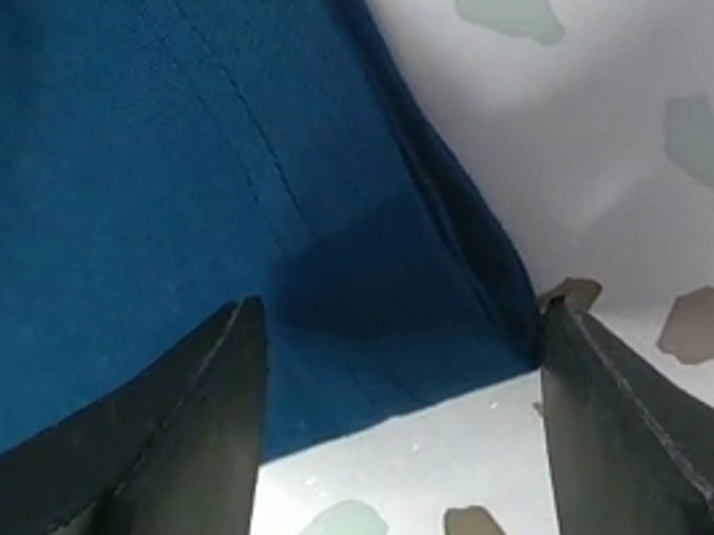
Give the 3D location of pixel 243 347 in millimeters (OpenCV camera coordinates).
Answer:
(-14, 10, 135)

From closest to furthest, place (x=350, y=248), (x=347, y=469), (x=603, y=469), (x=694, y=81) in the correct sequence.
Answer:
(x=603, y=469)
(x=694, y=81)
(x=350, y=248)
(x=347, y=469)

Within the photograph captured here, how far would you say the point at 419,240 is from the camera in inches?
5.95

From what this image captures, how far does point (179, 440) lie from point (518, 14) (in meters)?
0.07

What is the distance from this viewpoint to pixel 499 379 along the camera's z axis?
0.16m

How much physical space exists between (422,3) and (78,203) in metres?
0.07

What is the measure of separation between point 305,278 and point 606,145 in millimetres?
50

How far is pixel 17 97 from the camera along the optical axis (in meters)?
0.16

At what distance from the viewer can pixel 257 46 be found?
146mm

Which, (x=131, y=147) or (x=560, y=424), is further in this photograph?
(x=131, y=147)

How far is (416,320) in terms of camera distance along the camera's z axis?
15.9cm

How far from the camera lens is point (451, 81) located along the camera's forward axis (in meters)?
0.14

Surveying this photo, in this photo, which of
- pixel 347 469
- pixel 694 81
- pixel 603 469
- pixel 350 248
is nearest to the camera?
pixel 603 469

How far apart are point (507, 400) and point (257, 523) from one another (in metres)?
0.06

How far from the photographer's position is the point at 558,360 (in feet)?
0.45

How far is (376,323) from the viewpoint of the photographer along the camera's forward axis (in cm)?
16.1

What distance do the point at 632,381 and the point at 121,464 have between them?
0.05 metres

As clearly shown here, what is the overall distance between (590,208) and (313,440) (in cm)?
6.4

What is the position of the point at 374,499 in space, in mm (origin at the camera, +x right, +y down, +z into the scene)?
(3, 40, 185)

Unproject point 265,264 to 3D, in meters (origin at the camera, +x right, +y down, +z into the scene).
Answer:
(-0.014, -0.001, 0.162)

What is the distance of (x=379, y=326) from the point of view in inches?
6.34
